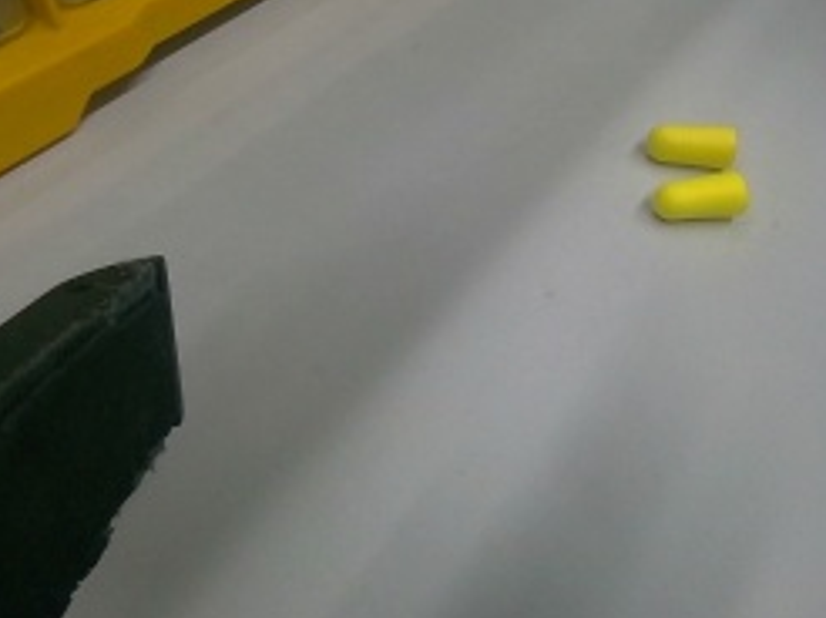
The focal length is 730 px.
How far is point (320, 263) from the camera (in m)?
0.186
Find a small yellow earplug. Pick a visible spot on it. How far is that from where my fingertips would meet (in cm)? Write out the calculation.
Where the fingertips would meet: pixel (528, 283), depth ~ 11.4 cm
Small yellow earplug: pixel (706, 196), depth ~ 19.8 cm
Forward = object depth - fingertip depth = 19.8 - 11.4 = 8.4 cm
Right of the fingertips ~ 5.6 cm
Down from the fingertips ~ -1.8 cm
Total distance = sqrt(forward**2 + right**2 + down**2) = sqrt(8.4**2 + 5.6**2 + (-1.8)**2) = 10.3 cm
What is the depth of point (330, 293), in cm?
18.0
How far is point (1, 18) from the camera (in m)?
0.184
